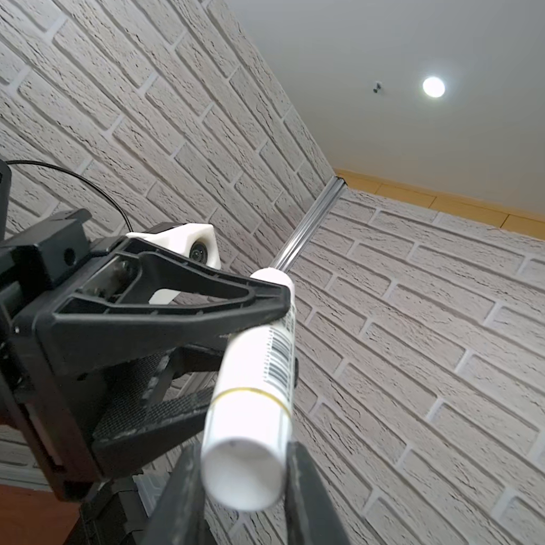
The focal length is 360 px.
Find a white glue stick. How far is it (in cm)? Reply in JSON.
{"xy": [250, 418], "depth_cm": 9.0}
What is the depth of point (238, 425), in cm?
8.8
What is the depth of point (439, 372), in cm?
63.5
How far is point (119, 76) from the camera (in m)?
0.64
